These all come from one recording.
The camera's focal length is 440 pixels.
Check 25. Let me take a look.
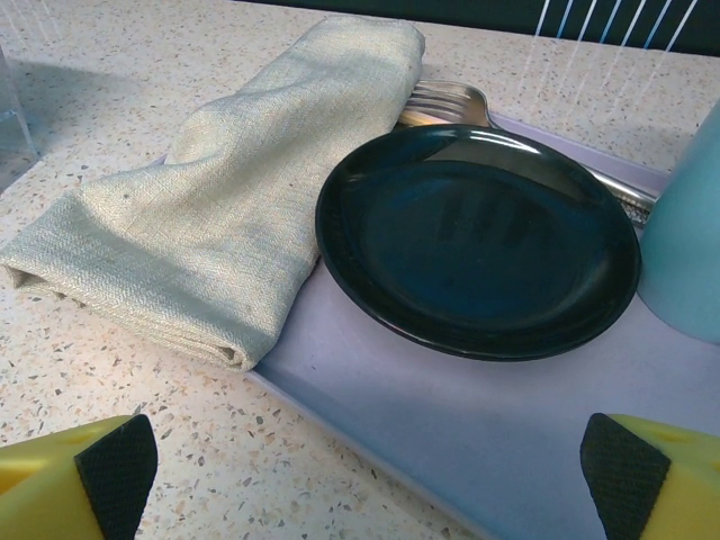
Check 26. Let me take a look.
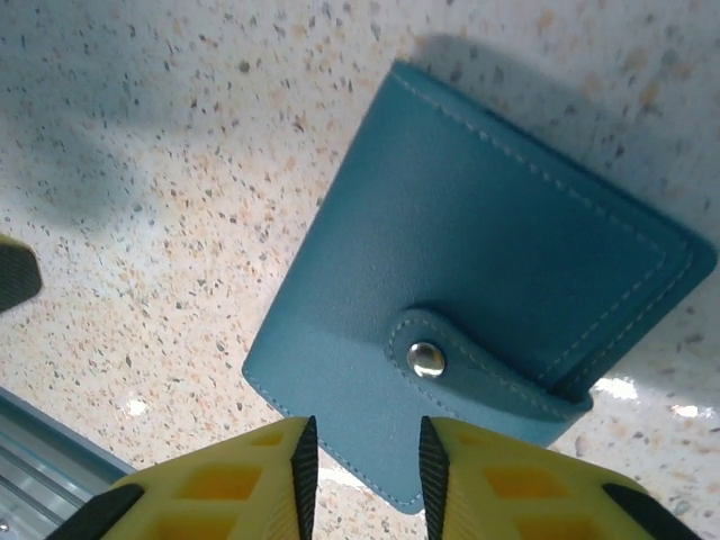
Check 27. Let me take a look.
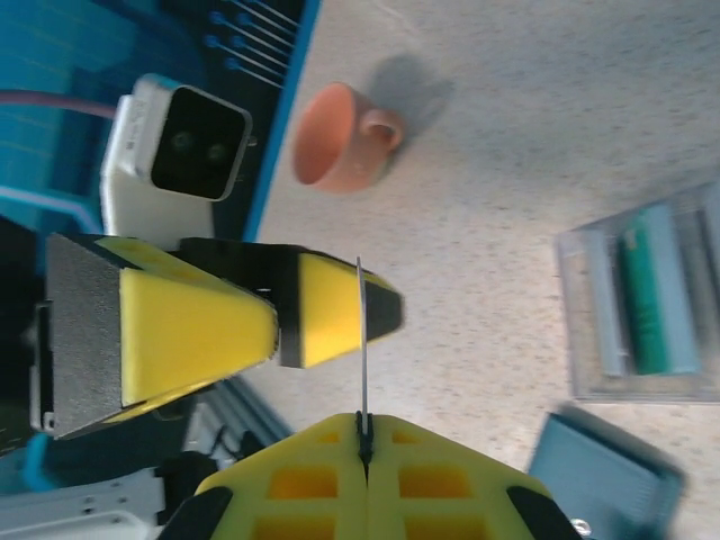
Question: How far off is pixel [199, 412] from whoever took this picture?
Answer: 79.4 centimeters

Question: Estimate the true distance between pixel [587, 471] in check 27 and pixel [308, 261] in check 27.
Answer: 21.8 centimeters

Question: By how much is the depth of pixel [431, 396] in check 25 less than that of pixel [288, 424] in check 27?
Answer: 39.5 centimeters

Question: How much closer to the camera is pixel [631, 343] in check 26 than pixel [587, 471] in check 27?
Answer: 17.6 centimeters

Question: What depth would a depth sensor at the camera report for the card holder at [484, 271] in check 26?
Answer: 10.0 centimeters

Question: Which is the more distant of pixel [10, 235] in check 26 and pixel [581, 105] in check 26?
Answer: pixel [10, 235] in check 26

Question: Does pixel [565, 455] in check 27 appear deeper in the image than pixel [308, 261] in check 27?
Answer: yes

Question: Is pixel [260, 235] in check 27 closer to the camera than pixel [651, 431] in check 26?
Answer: no

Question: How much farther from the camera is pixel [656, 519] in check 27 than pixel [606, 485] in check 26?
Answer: 18.3 centimeters

